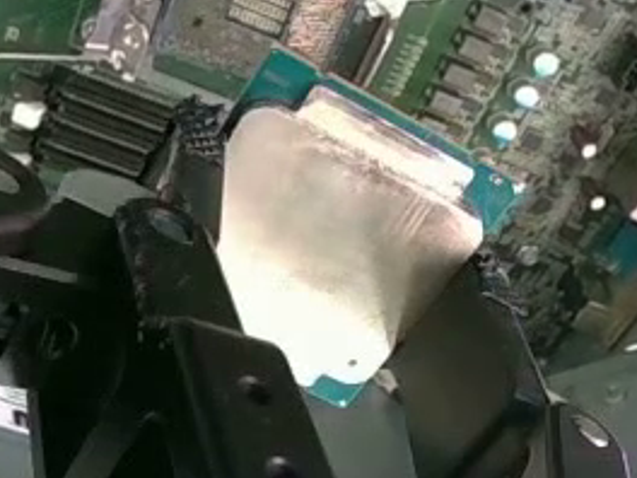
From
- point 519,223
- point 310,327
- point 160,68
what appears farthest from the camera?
point 519,223

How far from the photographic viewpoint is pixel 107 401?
0.099 meters

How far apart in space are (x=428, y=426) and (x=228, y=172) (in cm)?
4.7

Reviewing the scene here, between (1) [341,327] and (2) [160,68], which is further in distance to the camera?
(2) [160,68]

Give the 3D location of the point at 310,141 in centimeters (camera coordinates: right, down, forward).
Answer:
(-0.1, -1.4, 14.1)

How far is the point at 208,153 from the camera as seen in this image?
13.4 centimetres

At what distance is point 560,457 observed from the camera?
111 mm

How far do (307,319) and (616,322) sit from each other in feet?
0.751

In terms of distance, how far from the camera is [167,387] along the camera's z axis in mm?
86

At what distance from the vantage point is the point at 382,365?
0.158 meters

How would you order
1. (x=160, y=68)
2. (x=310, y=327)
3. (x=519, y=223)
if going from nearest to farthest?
(x=310, y=327) < (x=160, y=68) < (x=519, y=223)

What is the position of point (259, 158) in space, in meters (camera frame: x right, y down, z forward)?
(-0.009, -0.012, 0.141)

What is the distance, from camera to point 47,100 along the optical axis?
315 millimetres

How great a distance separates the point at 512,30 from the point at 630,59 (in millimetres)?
42

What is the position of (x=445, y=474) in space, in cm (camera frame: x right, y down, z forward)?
(1.7, 3.1, 12.7)

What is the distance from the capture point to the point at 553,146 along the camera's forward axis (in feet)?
1.121

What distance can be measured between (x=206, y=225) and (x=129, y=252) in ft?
0.067

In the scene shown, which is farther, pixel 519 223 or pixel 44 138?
pixel 519 223

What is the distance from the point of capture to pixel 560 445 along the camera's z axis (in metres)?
0.113

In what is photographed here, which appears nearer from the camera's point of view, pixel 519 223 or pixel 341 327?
pixel 341 327

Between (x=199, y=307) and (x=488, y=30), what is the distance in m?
0.237

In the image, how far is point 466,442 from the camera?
0.416 ft
